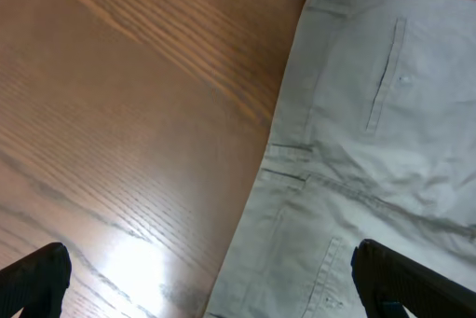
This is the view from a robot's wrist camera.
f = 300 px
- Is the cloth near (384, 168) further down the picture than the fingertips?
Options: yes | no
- no
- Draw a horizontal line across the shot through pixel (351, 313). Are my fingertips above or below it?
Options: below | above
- above
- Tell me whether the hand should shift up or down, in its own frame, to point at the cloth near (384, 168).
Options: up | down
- down
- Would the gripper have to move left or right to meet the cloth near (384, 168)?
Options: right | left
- right
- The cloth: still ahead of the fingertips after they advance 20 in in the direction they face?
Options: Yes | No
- No
